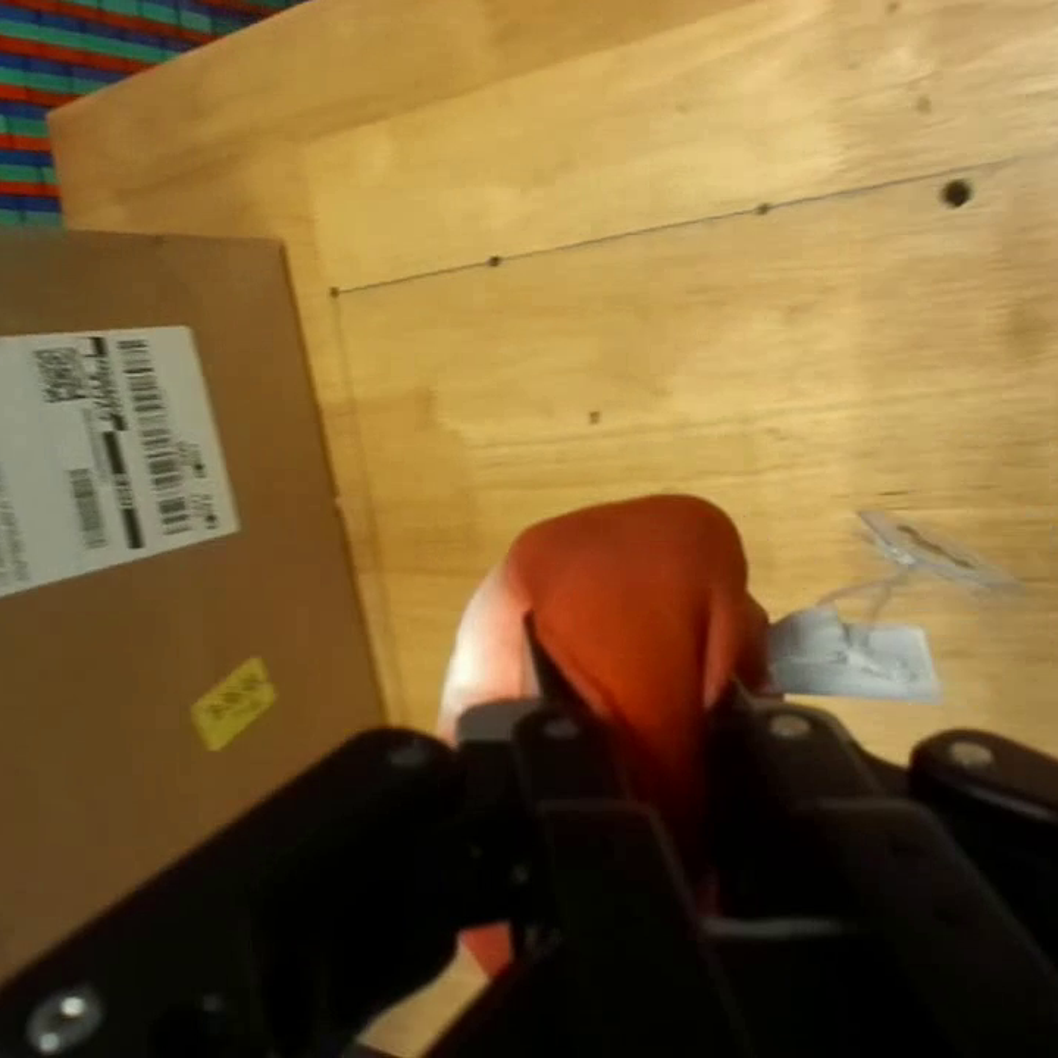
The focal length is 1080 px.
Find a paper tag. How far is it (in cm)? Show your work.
Pixel: (58, 435)
Edges: (33, 336), (94, 570)
Size in pixels = √((94 − 33)² + (570 − 336)²) = 242 px
Physical size ≈ 10.4 cm
Distance = focal length × physical size ÷ size in pixels = 1080 × 10.4 ÷ 242 = 46.4 cm
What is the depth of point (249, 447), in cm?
55.6
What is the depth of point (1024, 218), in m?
0.380
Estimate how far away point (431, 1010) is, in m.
0.639
